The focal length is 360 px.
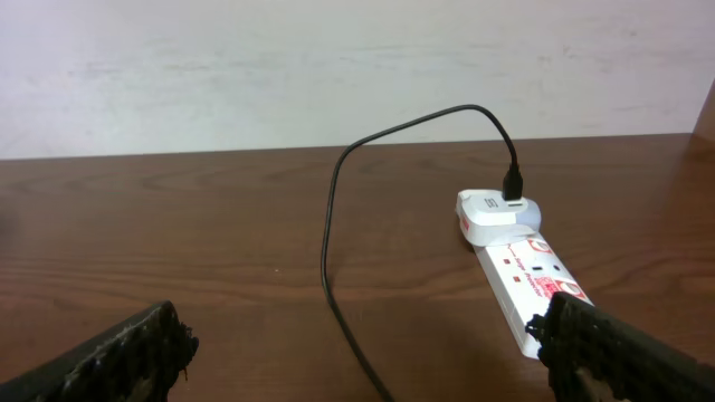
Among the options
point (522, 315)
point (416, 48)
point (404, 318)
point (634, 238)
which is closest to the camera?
point (522, 315)

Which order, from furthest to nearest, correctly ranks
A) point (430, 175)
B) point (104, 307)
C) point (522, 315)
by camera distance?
point (430, 175) → point (104, 307) → point (522, 315)

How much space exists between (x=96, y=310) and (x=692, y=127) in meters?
0.890

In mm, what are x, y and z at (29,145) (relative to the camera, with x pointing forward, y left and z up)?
(630, 569, 94)

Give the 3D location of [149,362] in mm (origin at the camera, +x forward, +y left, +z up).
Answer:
(79, 45, -36)

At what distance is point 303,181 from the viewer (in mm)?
516

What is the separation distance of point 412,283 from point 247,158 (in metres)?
0.375

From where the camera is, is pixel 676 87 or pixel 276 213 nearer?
pixel 276 213

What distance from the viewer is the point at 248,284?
34.6cm

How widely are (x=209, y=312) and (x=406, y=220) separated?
22.7 centimetres

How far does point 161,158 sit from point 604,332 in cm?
67.2

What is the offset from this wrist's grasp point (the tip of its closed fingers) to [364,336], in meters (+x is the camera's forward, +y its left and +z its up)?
(0.194, -0.009, -0.075)

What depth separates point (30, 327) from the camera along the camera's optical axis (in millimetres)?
316

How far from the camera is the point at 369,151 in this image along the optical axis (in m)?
0.594

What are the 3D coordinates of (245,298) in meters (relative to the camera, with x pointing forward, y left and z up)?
(0.331, 0.100, -0.091)

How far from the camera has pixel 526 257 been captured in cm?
32.3

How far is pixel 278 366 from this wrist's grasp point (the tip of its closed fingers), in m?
0.205

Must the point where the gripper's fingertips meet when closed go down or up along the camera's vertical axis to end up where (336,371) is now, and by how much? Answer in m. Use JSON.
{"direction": "down", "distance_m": 0.091}

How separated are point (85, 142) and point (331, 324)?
1.937 feet

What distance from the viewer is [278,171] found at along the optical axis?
548mm

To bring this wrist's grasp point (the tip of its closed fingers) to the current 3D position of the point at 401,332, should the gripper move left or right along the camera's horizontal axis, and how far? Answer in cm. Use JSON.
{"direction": "right", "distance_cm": 3.8}

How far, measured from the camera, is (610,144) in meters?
0.579

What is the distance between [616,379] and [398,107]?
1.829 feet

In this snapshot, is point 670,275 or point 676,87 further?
point 676,87

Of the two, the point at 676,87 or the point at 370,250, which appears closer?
the point at 370,250

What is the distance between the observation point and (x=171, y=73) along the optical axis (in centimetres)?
56.5

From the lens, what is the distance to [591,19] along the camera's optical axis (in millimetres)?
528
